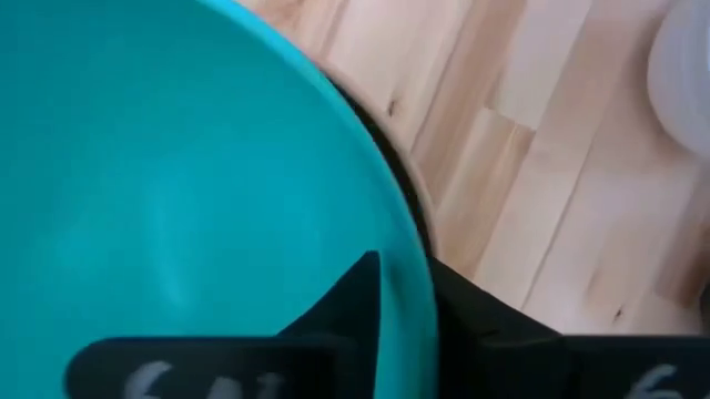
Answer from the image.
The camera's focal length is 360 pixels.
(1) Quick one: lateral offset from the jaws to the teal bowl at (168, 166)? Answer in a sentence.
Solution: It's 8.2 centimetres left.
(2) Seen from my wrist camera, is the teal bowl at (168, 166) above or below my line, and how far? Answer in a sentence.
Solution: You need 2.2 centimetres up.
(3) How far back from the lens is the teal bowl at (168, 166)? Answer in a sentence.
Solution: It's about 13.5 centimetres away.
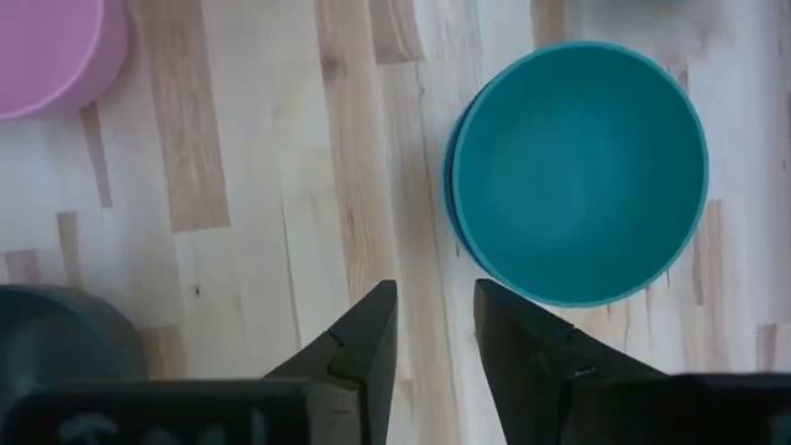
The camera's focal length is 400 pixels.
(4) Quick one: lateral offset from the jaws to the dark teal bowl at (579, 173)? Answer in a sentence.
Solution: It's 11.9 centimetres right.
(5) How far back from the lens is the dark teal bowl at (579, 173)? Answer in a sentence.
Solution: It's about 28.5 centimetres away.
